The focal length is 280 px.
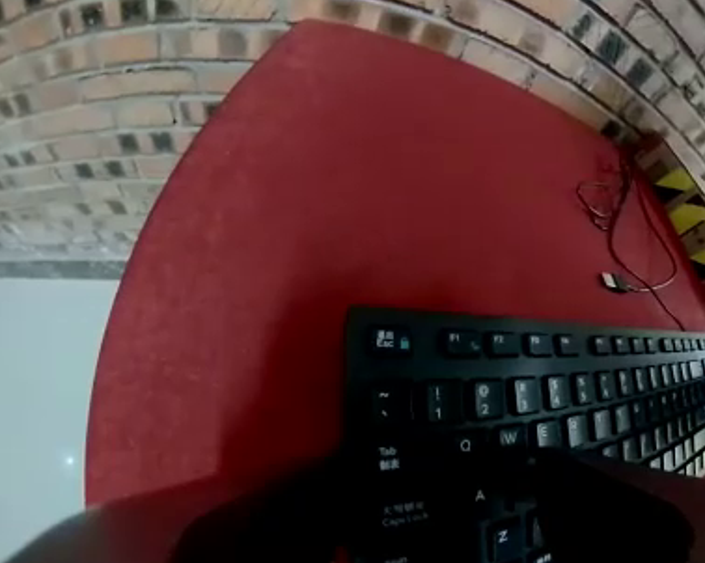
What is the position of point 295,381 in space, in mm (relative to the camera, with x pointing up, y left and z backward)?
(-39, 24, -112)

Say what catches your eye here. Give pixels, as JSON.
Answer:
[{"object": "keyboard", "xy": [554, 394]}]

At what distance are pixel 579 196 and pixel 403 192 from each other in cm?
19.8

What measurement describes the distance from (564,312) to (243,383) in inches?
7.17

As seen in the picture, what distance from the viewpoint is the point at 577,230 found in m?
0.19

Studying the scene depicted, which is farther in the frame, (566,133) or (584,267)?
(566,133)

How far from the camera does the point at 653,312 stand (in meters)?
0.16

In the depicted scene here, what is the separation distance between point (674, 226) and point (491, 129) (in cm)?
40.0

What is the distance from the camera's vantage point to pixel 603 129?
1.195ft

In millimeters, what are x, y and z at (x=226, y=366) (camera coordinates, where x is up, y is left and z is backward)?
(-32, 51, -112)

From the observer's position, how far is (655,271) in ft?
0.64

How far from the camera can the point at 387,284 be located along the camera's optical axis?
0.14 metres

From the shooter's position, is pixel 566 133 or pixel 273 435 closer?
pixel 273 435

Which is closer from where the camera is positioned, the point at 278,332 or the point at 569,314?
the point at 278,332

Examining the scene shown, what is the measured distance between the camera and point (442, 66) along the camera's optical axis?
0.999 feet

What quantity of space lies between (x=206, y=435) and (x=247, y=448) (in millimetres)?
17

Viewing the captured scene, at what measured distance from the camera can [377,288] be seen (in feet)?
0.45

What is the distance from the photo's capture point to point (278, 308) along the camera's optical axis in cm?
12.6
